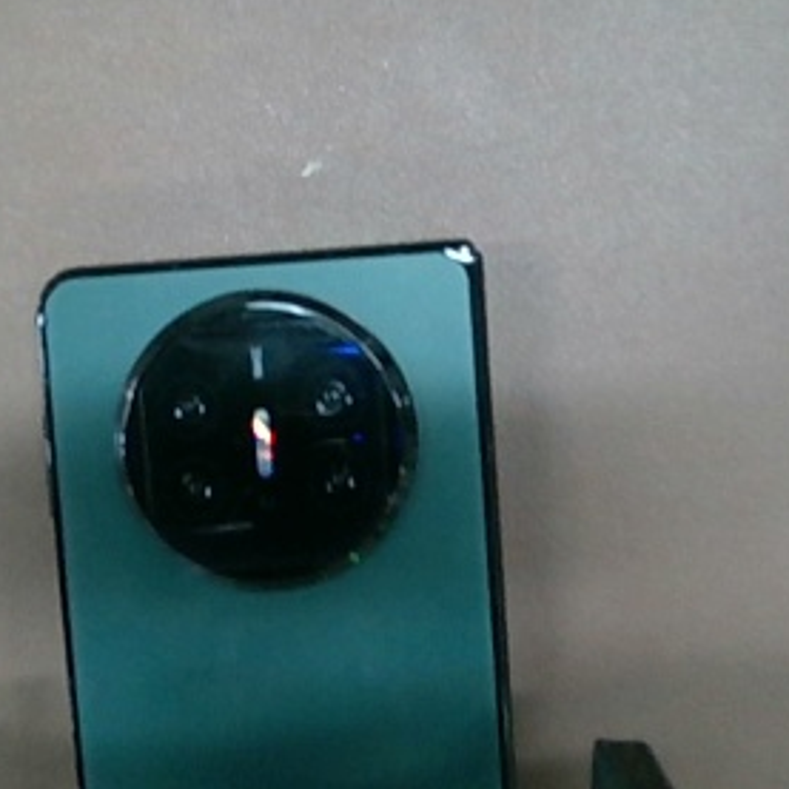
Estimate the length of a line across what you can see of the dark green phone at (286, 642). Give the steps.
Real size ≈ 6.8 cm
Opposite edges: (68, 656), (503, 629)
Size in the image = √((503 - 68)² + (656 - 629)²) = 436 px
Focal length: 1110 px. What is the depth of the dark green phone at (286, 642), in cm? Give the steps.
Distance = focal length × real size / size in the image = 1110 × 6.8 / 436 = 17.3 cm
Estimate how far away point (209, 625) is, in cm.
17.2
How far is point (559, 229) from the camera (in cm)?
18.2
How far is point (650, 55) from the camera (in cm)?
18.0
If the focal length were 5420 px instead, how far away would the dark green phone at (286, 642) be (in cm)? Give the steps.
Distance = focal length × real size / size in the image = 5420 × 6.8 / 436 = 84.5 cm
